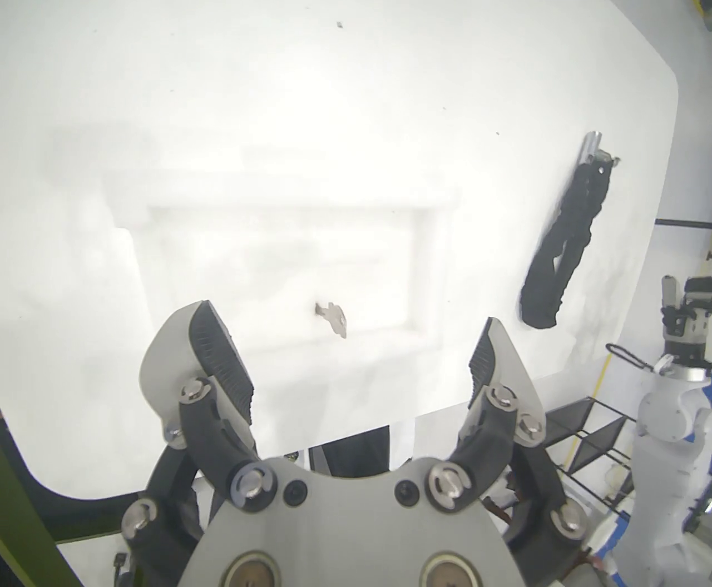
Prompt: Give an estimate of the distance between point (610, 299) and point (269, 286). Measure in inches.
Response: 25.8 inches

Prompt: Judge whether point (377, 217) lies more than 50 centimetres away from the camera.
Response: No

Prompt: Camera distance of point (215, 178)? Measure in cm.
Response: 19.2 centimetres

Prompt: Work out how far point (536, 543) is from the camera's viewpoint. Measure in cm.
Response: 5.7 centimetres

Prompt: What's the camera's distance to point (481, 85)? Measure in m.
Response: 0.261 metres

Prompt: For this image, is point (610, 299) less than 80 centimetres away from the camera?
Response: Yes

